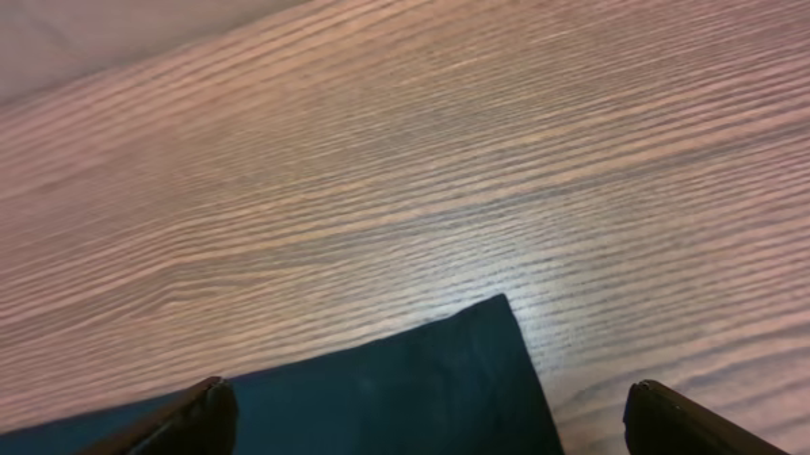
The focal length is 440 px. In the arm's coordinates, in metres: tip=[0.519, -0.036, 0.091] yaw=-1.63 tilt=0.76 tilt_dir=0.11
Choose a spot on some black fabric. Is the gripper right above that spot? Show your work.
Black fabric: pixel (411, 410)
Going straight down, the gripper lands at: (465, 394)
Gap right in the image ≈ -0.024 m
Gap up in the image ≈ -0.007 m
Image right, in the arm's axes = (cos(yaw), sin(yaw)) = (cos(-1.63), sin(-1.63)) = (-0.059, -0.998)
Image up, in the arm's axes = (-sin(yaw), cos(yaw)) = (0.998, -0.059)
Move = gap right × image right + gap up × image up = -0.024 × (-0.059, -0.998) + (-0.007) × (0.998, -0.059) = (-0.006, 0.024) m
New position = tip + move = (0.519, -0.036) + (-0.006, 0.024) = (0.513, -0.012) m
Distance to move = √((-0.006)² + 0.024²) = 0.025 m
Lined up (within 0.02 m)? 0.025 ≥ 0.02, so no
